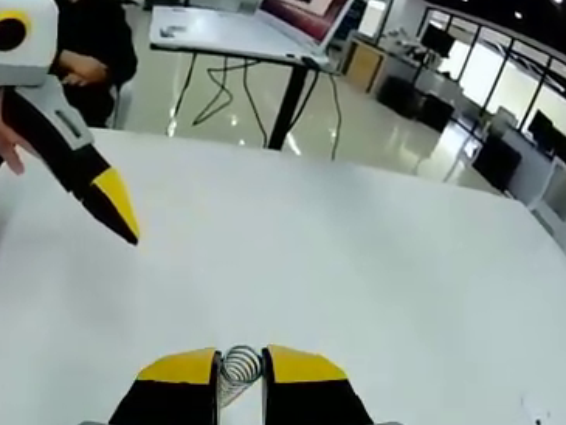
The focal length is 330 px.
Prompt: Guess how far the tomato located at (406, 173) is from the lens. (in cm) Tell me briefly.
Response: No tomato in view, so I can't say.

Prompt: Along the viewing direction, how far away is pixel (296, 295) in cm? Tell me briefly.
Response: 28.7 centimetres, roughly.

